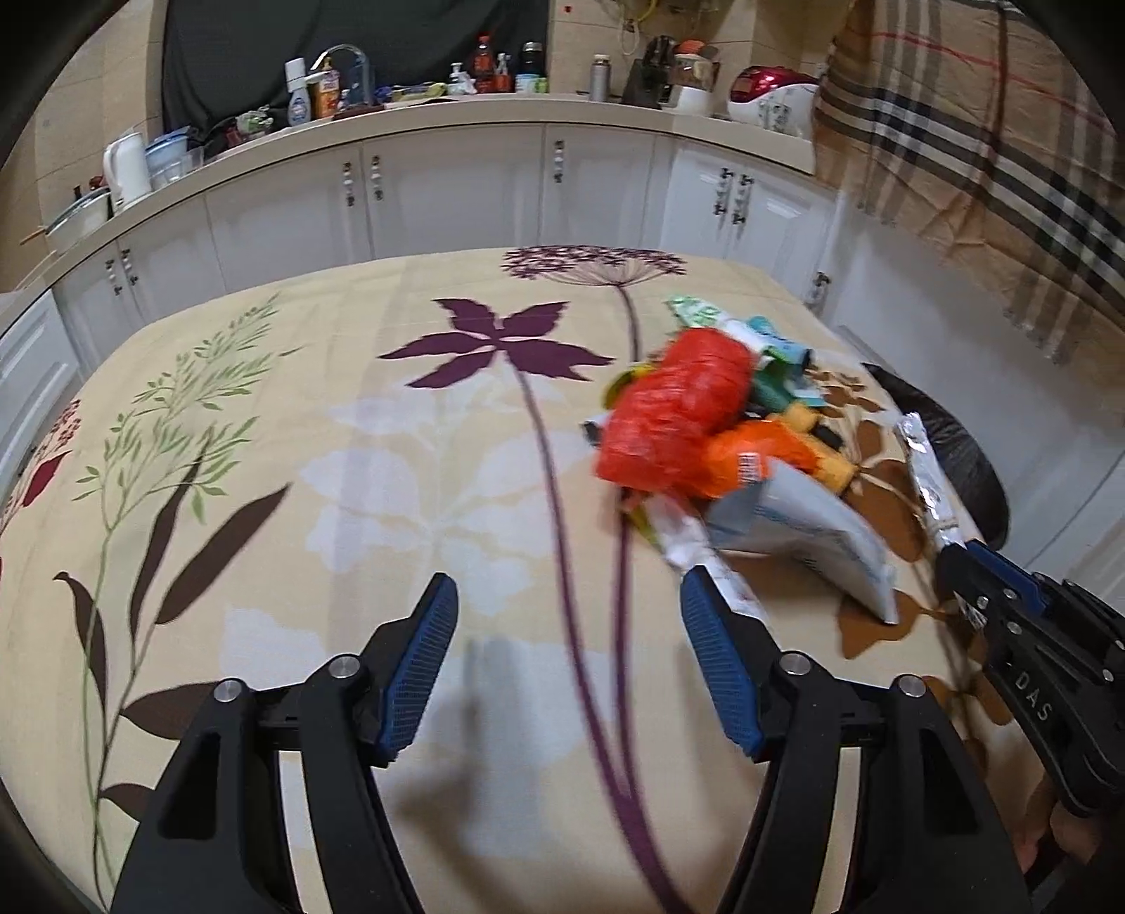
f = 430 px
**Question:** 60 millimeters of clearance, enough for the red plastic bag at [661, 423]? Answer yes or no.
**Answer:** yes

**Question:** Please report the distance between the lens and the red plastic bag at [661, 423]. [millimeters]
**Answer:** 147 millimeters

